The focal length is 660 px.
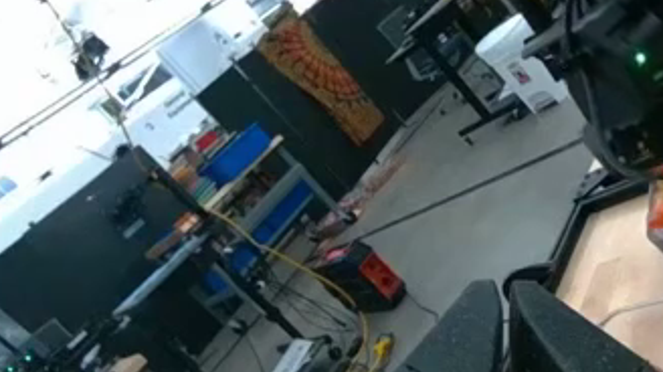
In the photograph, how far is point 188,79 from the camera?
205.15 inches

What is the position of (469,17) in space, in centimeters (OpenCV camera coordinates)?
(103.1, -125.4, 477.8)

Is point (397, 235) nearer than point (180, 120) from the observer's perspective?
Yes

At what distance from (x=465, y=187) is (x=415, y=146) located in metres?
1.98

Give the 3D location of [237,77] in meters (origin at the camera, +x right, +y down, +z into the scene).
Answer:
(-0.754, -0.899, 5.677)

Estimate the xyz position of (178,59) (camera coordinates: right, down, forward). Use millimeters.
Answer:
(-1117, -948, 5196)

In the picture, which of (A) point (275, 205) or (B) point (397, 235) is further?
(A) point (275, 205)

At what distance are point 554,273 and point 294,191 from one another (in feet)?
15.87

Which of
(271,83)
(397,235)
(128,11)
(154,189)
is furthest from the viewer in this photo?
(271,83)

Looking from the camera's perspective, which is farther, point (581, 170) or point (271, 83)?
point (271, 83)

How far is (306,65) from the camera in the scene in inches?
229.77

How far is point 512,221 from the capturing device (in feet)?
10.84

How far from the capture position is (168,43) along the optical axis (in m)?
5.19

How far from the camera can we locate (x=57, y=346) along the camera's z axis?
334.6 cm

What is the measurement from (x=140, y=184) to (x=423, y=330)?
161.9 centimetres

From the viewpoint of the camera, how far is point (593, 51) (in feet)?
1.42

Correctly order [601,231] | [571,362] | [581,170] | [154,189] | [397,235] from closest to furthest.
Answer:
[571,362]
[601,231]
[581,170]
[154,189]
[397,235]

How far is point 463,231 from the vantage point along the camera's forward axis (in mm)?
3683

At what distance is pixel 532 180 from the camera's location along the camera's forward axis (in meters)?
3.51

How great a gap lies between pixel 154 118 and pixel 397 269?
7.345ft

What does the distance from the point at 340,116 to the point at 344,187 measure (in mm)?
629

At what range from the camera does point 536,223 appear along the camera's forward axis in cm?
305.8

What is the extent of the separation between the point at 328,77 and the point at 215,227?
2665 millimetres
